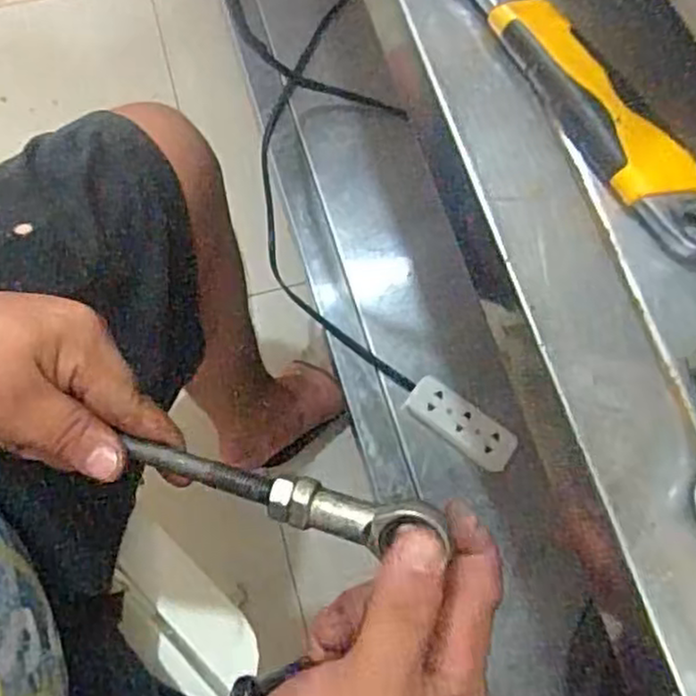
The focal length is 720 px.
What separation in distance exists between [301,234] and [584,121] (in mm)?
544

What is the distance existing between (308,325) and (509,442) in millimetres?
395

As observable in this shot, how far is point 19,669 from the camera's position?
1.098 ft

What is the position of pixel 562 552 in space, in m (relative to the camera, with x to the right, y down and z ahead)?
(0.205, 0.196, 0.728)

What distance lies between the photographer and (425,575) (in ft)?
0.903

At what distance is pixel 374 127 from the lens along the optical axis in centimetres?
81.5

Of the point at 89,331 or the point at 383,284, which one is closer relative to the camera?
the point at 89,331

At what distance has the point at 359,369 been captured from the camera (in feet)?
2.504

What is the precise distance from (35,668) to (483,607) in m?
0.216

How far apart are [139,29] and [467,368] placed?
0.843 m

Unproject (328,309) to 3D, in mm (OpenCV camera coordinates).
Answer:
(-21, -42, 765)

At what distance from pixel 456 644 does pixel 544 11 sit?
0.820 ft

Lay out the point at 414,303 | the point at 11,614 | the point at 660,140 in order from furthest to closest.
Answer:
the point at 414,303 > the point at 11,614 > the point at 660,140

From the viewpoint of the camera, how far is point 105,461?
320 mm

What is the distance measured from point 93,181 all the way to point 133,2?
85.3 centimetres

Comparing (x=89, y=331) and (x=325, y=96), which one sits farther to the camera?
(x=325, y=96)

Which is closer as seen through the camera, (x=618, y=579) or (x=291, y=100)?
(x=618, y=579)

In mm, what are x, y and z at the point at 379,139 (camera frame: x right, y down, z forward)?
(35, -238, 814)

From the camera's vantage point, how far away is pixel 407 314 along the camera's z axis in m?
0.775

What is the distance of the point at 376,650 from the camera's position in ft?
0.879

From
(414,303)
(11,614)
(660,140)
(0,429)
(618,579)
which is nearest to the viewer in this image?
(660,140)

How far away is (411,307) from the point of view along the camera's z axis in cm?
77.7

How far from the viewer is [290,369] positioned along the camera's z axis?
1.024 meters
